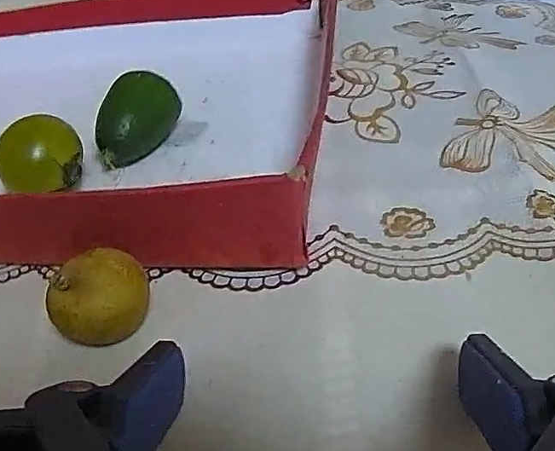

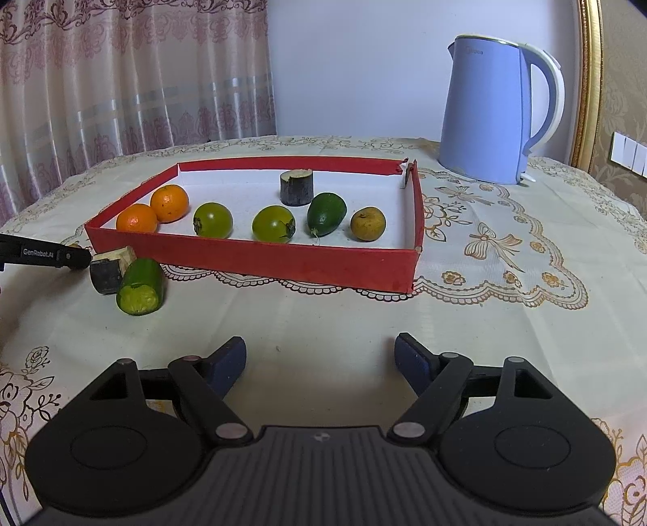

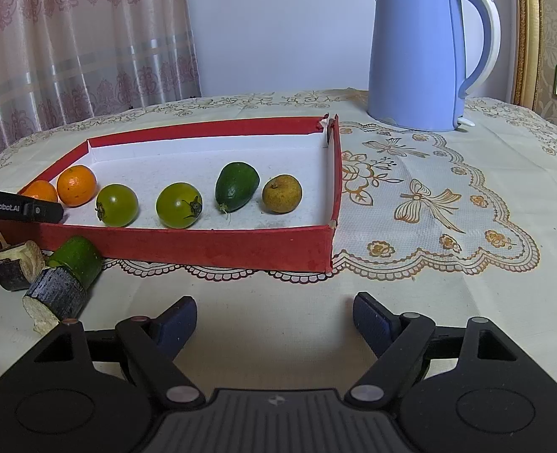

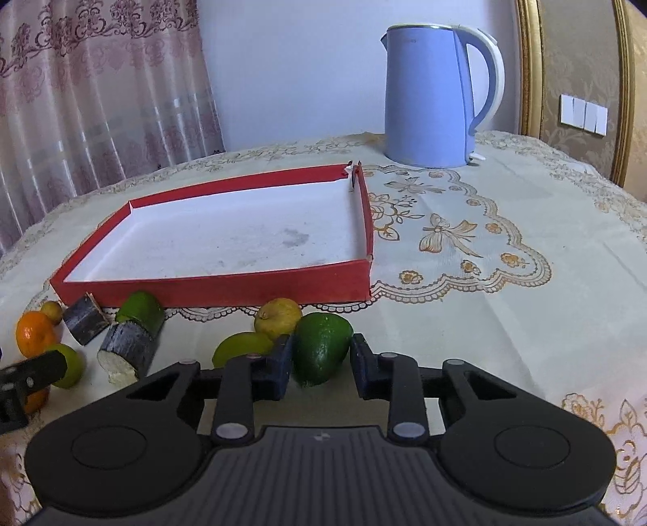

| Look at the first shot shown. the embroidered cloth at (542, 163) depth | 234 mm |
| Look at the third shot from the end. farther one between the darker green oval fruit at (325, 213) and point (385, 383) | the darker green oval fruit at (325, 213) |
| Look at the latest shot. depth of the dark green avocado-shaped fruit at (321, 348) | 138 mm |
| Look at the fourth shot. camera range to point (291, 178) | 342 mm |
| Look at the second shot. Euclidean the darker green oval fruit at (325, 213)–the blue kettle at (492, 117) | 311 mm |
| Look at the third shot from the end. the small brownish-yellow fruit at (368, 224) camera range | 234 mm |
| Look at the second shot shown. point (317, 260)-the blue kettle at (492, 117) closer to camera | point (317, 260) |
